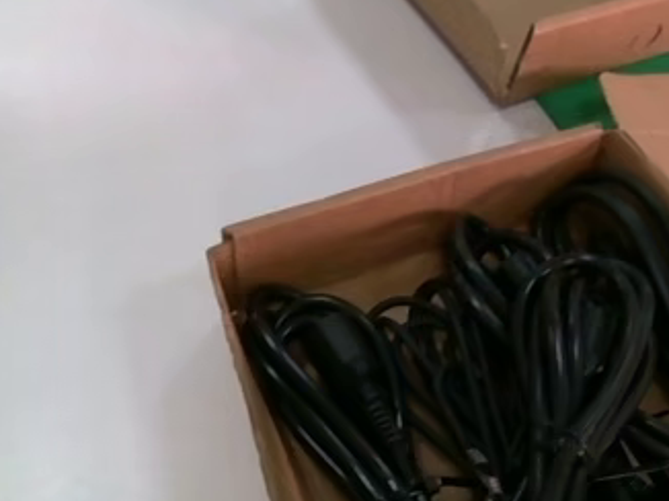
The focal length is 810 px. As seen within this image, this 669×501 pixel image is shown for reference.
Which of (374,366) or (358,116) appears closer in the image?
(374,366)

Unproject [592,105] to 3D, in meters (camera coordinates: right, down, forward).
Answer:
(0.140, -0.079, 0.428)

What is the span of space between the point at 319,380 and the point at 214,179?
132 millimetres

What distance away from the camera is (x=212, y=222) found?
1.279 feet

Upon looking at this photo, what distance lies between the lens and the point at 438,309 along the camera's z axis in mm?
334

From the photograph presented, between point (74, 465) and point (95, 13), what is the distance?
27.4cm

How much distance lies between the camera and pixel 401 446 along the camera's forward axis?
0.945 feet

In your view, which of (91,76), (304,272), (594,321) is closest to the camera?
(594,321)

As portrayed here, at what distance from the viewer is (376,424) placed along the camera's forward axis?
0.294m

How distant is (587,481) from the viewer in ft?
0.800

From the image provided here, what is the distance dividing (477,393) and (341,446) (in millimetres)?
53

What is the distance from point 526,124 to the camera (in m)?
0.430

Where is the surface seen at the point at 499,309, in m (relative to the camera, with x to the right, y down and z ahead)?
(0.064, 0.023, 0.308)

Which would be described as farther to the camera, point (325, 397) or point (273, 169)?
point (273, 169)

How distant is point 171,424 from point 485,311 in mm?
133

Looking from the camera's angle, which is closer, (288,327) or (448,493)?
(448,493)

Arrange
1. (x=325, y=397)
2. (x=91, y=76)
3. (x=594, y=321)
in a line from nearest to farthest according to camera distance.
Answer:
(x=594, y=321), (x=325, y=397), (x=91, y=76)

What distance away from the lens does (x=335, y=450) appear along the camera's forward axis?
0.962ft

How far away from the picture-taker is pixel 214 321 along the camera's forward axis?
35.7 centimetres

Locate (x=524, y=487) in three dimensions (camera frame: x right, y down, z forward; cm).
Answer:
(5.9, 7.4, 24.1)

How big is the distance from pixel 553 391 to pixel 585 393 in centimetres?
1.2

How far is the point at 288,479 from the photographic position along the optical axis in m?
0.282

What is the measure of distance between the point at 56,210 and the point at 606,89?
0.267 metres
